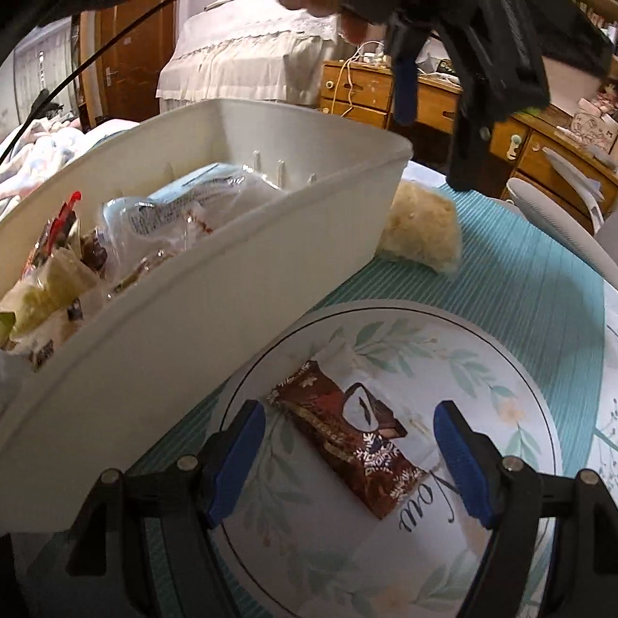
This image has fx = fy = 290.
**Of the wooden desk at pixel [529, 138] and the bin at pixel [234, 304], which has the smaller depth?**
the bin

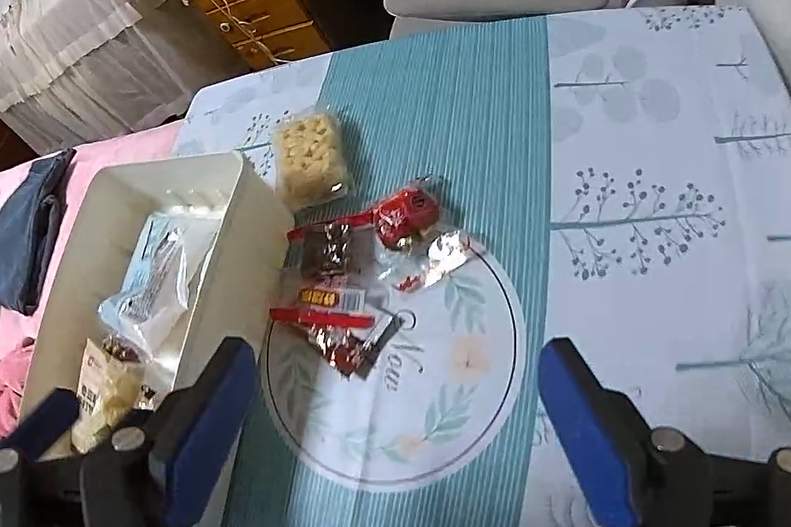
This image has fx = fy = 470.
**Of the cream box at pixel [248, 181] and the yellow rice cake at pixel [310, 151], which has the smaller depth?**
the cream box

